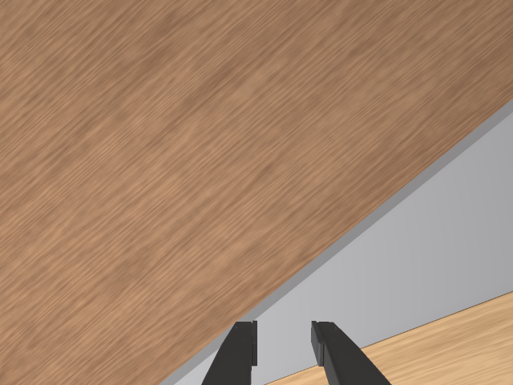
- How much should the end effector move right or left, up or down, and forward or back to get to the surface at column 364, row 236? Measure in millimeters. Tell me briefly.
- Looks like 67 millimetres right, 11 millimetres up and 114 millimetres forward.
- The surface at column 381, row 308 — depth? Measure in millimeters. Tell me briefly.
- About 238 millimetres.
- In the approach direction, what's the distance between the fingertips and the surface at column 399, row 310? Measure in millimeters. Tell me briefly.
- 112 millimetres from the fingertips.
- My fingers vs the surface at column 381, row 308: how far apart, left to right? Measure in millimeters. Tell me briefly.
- Close to 81 millimetres right.
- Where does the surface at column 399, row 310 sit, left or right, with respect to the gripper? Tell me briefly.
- The surface at column 399, row 310? right.
